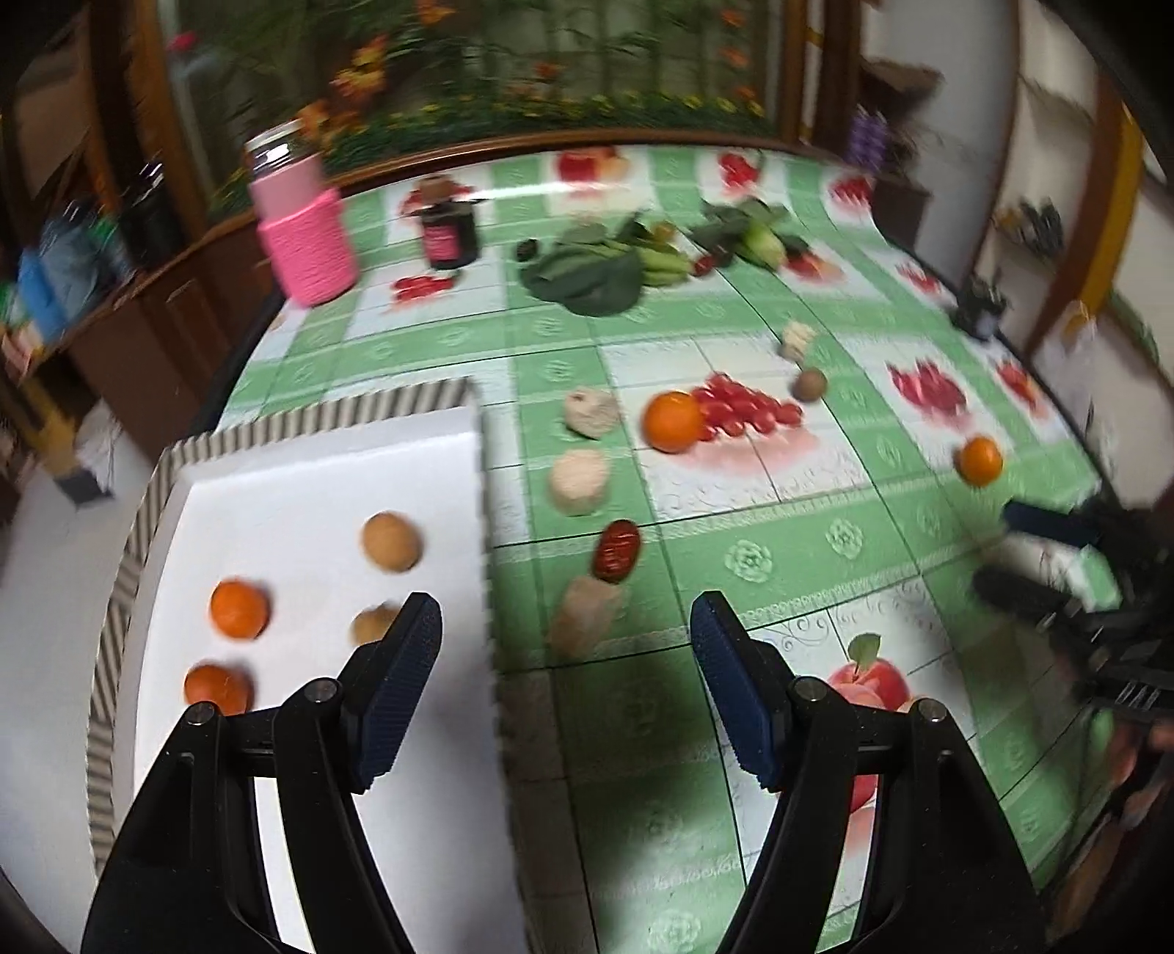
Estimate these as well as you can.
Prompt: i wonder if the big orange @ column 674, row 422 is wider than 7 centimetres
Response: No

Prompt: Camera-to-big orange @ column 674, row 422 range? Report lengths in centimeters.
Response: 21.8 centimetres

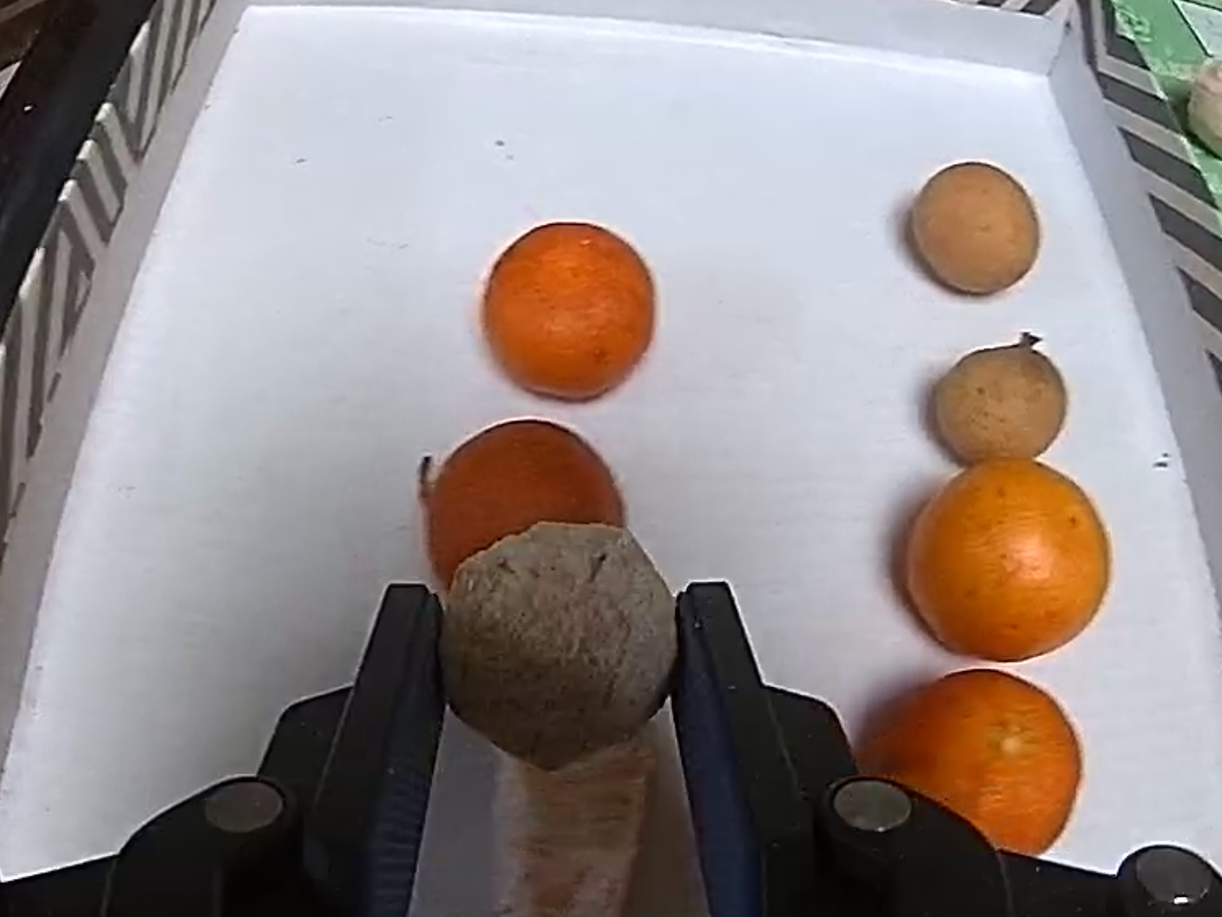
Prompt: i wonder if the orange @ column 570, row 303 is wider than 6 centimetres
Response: No

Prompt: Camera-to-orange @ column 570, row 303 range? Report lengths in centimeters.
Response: 17.1 centimetres

